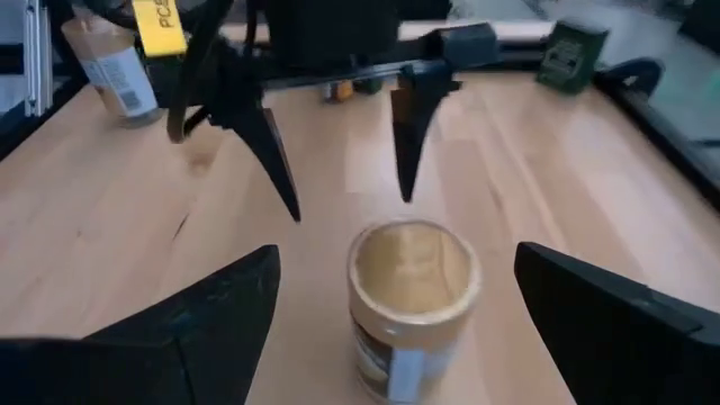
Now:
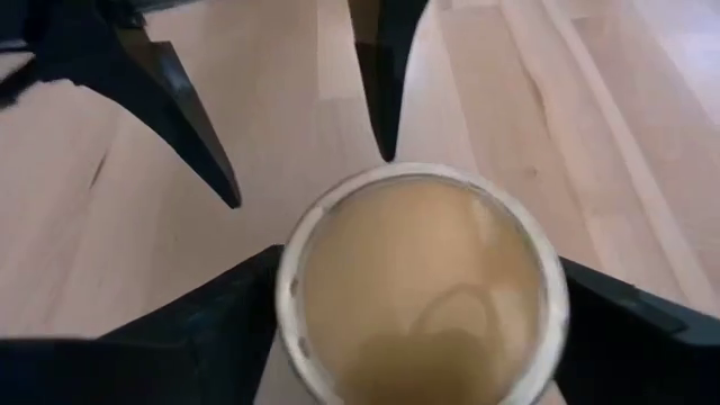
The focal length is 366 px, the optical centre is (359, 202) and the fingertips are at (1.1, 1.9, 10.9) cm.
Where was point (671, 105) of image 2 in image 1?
[588, 217]
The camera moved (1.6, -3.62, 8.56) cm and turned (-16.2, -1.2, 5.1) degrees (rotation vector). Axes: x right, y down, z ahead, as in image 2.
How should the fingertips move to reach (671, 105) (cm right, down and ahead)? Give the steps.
Same point in image 1: (588, 217)
Lens distortion: small
Corrected for the turn = (588, 217) rotated by (16.2, 1.2, -5.1) degrees = (603, 89)
Shift in x = 603 − 671 = -68 px
Pixels from centre = 603 − 359 = 244 px
Depth = (focal length × move right − pixels from centre × move ahead) / shift = (366 × 1.6 − 244 × 8.56) / (-68) = (585.6 − 2088.64) / (-68) = -1503.04 / (-68) = 22.1 cm
Right of the camera ≈ 19.1 cm
Down from the camera ≈ -6.0 cm
Offset = (right, down, depth) − fingertips = (19.1, -6.0, 22.1) − (1.1, 1.9, 10.9) = (18.0, -7.9, 11.2) cm
Would the fingertips close on that exact spot? no
